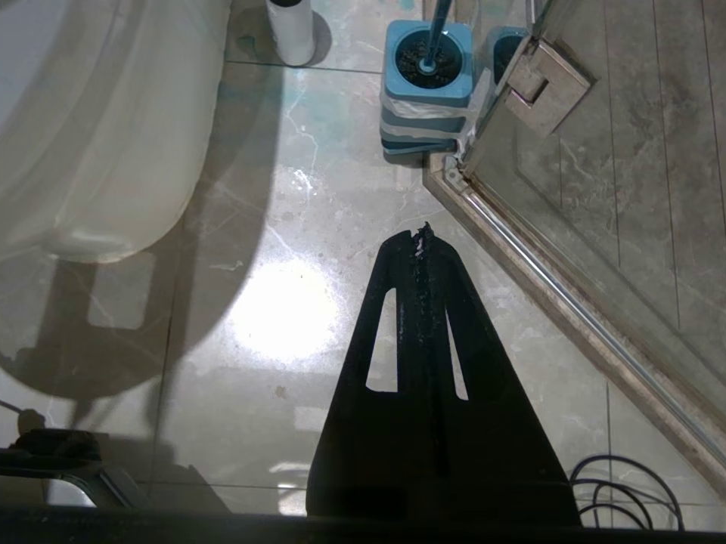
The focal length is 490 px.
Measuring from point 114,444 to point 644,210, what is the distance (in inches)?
25.97

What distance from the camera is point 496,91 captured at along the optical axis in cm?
48.0

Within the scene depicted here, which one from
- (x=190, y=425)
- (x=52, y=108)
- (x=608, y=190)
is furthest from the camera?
(x=190, y=425)

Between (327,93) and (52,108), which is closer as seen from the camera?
(52,108)

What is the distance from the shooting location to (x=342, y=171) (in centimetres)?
70.0

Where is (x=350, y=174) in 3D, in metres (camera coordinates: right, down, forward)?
(-0.017, -0.140, 0.699)

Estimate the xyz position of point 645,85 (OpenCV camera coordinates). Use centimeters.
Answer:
(21.8, -14.4, 36.9)

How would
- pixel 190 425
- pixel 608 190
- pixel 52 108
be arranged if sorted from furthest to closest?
pixel 190 425 → pixel 608 190 → pixel 52 108

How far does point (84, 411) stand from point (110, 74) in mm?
440

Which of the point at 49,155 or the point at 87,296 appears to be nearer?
the point at 49,155

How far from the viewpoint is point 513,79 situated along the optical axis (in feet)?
1.48

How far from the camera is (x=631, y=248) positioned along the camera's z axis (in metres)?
0.50

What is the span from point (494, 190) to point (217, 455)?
0.49 metres

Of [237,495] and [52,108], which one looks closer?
[52,108]

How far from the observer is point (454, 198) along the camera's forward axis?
0.65 metres

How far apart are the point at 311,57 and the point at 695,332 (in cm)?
62.7

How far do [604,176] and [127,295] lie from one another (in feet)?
1.94

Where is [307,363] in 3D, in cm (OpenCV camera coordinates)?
(-7.2, 11.9, 63.8)

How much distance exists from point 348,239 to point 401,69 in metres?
0.25

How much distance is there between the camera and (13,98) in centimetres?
28.8

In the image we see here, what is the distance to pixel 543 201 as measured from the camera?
55.6cm

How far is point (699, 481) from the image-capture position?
0.60 meters

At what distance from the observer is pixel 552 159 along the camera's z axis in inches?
19.62
